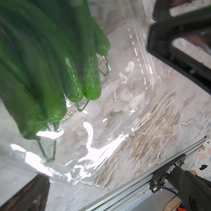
1. The peppers at (x=42, y=61): offset from the fingertips, in the hand frame?
left 5.5 cm, up 6.8 cm and forward 4.1 cm
2. Tell me the gap between the fingertips and the box at (x=112, y=123).
12.3 cm
